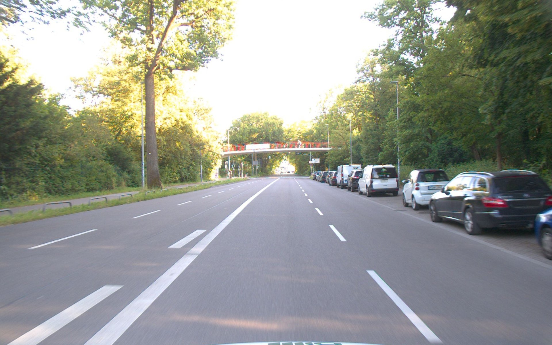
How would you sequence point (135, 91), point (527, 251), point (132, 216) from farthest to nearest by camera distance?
point (135, 91), point (132, 216), point (527, 251)

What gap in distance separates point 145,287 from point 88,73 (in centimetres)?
4384

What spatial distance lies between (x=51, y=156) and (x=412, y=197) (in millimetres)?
19395

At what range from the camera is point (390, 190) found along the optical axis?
2805 centimetres

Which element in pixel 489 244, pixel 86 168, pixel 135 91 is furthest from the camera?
pixel 135 91

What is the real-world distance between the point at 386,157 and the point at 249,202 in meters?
28.7

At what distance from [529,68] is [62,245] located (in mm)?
15193

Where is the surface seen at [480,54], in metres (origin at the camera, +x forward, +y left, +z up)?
(16.42, -7.07, 3.89)

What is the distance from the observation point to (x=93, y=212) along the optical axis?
16963mm

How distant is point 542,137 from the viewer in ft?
101

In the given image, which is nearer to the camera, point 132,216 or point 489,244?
point 489,244

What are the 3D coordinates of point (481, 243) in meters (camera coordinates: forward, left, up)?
(9.83, -4.26, -1.50)

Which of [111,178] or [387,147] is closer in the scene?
[111,178]

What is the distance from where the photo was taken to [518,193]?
1067cm

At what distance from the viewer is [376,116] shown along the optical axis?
167 feet

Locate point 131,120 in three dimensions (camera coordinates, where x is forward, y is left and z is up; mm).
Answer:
(42395, 13571, 4312)

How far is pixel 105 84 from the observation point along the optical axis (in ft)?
161

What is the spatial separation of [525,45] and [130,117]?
3559 centimetres

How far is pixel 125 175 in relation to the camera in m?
38.3

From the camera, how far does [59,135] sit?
26123 millimetres

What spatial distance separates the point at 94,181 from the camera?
31.7 meters

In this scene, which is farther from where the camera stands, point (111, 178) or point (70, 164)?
point (111, 178)

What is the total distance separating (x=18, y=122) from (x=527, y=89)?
763 inches
